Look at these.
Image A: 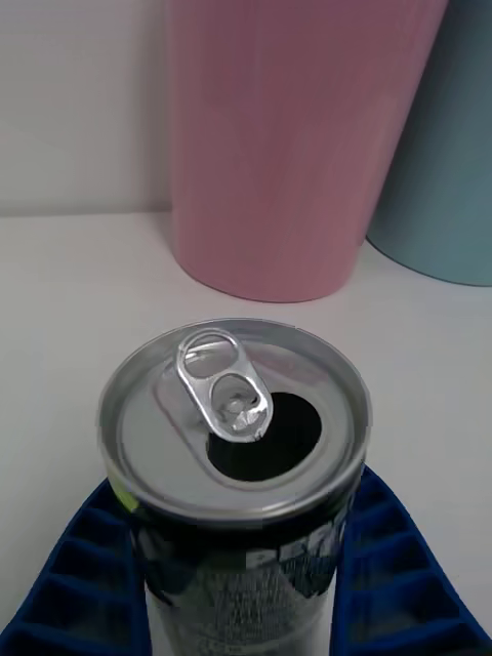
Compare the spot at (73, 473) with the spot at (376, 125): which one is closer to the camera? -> The spot at (73, 473).
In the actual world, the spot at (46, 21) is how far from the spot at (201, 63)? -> 0.146 meters.
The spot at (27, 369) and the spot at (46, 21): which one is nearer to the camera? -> The spot at (27, 369).
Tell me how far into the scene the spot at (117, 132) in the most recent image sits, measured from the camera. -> 0.329 meters.
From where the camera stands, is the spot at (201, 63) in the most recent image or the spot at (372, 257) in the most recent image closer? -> The spot at (201, 63) in the most recent image.
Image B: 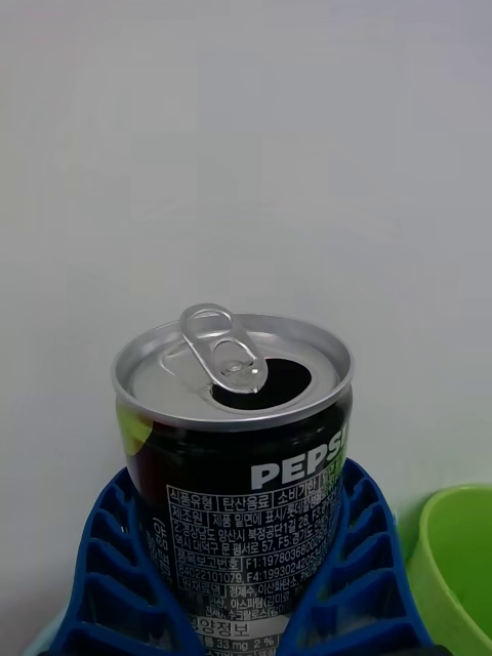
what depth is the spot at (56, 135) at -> 0.144 meters.
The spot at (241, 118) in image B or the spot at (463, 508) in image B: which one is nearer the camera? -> The spot at (241, 118) in image B.
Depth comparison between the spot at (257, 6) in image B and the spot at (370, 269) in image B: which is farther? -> The spot at (370, 269) in image B.
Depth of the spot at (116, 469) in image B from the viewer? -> 0.204 meters.
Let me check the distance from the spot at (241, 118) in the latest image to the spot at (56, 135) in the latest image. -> 0.070 meters.
